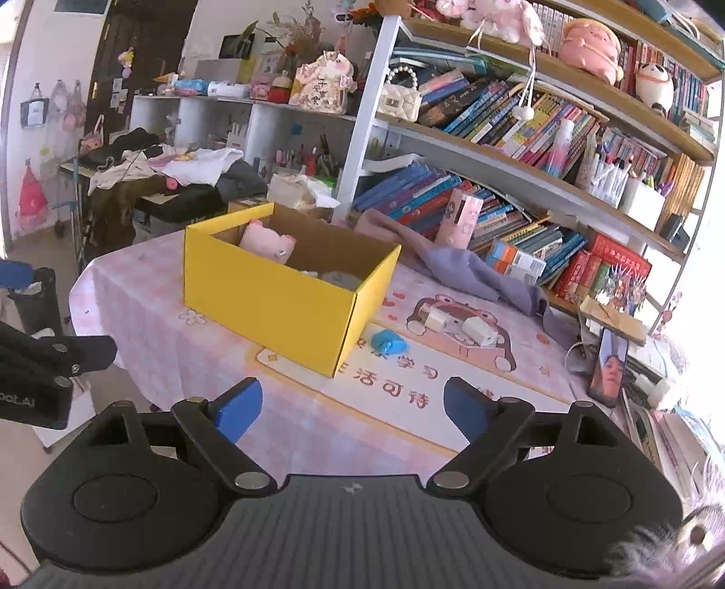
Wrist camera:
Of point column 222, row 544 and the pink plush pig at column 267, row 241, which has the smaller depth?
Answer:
Of point column 222, row 544 and the pink plush pig at column 267, row 241, the shallower in depth is point column 222, row 544.
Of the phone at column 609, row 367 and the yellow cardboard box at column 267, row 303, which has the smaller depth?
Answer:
Of the phone at column 609, row 367 and the yellow cardboard box at column 267, row 303, the shallower in depth is the yellow cardboard box.
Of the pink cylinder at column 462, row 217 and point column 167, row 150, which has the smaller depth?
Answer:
Of the pink cylinder at column 462, row 217 and point column 167, row 150, the shallower in depth is the pink cylinder at column 462, row 217.
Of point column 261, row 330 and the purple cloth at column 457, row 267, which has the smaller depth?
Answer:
Of point column 261, row 330 and the purple cloth at column 457, row 267, the shallower in depth is point column 261, row 330.
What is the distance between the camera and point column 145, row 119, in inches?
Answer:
Point column 145, row 119 appears at a camera distance of 47.8 inches.
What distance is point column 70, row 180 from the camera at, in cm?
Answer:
From the viewpoint of this photo, point column 70, row 180 is 86.4 centimeters away.
